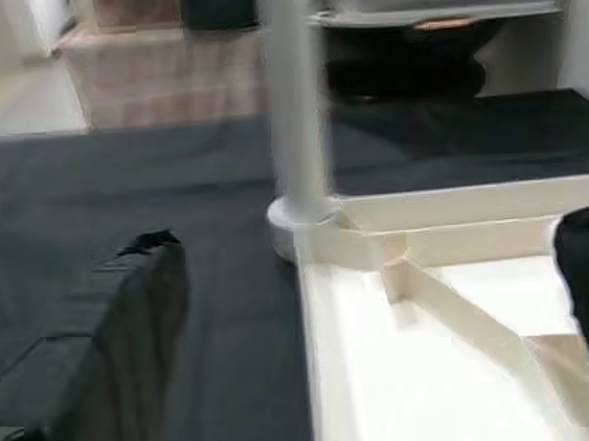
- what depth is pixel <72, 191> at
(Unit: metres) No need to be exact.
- 0.59 metres.
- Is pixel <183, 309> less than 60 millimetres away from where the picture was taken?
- No.
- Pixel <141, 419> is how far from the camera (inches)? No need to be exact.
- 3 inches.
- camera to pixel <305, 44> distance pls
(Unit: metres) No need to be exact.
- 0.38 metres.
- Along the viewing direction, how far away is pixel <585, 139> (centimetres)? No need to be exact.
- 58 centimetres.
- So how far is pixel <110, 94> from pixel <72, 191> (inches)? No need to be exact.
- 24 inches.
